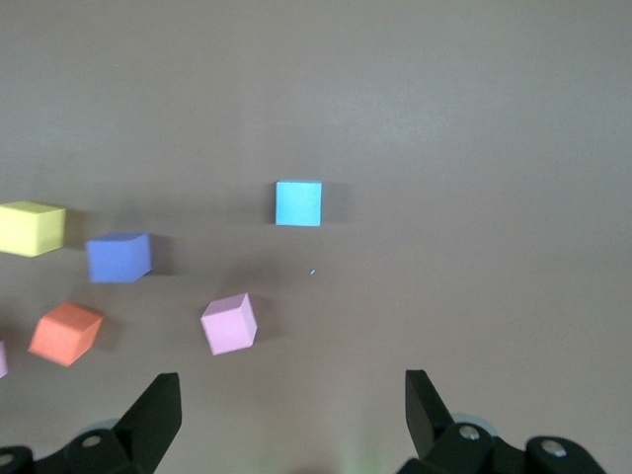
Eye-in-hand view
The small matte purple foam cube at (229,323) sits 405 millimetres from the gripper's fingertips.
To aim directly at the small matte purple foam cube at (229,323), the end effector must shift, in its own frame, down.
